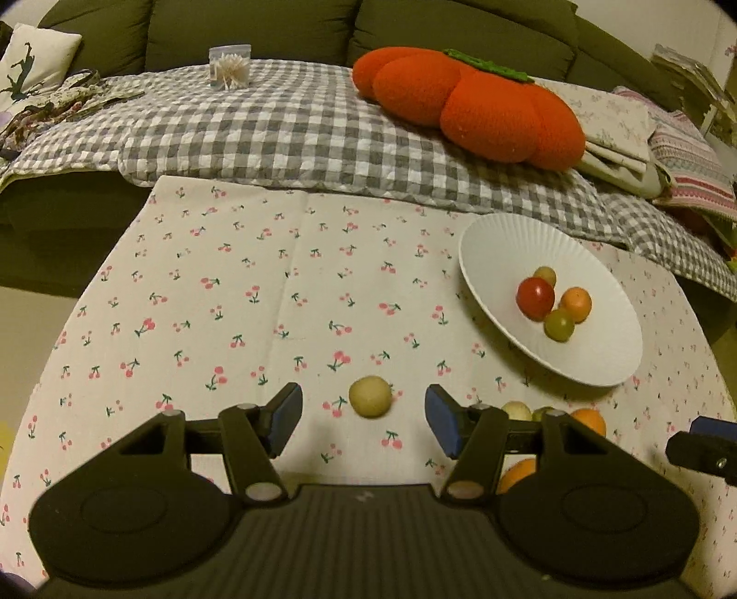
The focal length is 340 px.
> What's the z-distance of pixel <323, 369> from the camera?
23.4cm
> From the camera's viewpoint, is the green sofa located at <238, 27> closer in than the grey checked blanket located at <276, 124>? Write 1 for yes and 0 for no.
0
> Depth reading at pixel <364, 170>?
36.3cm
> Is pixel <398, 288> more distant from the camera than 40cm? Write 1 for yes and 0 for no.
0
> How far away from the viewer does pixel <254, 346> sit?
23.6cm
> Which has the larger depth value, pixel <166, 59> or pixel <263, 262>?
pixel <166, 59>
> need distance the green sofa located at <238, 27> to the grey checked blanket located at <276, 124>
57.1cm
